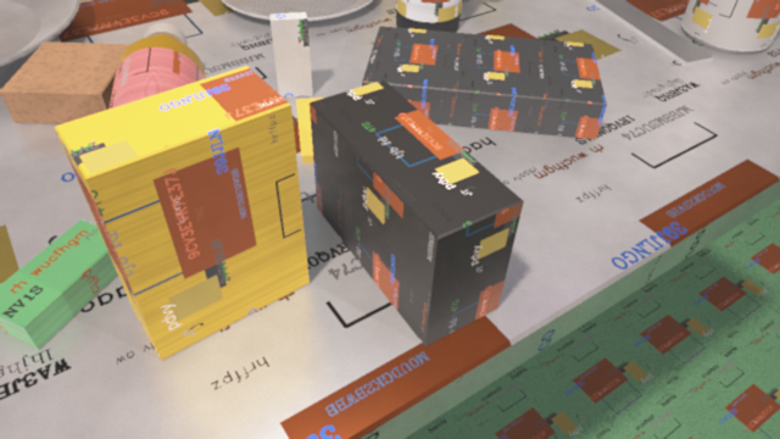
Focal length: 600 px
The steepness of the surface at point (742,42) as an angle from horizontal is 90 degrees.
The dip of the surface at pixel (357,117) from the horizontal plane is 0 degrees.
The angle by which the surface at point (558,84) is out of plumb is 90 degrees.
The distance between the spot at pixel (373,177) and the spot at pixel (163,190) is 87 millimetres.
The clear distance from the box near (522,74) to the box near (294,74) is 40 millimetres.
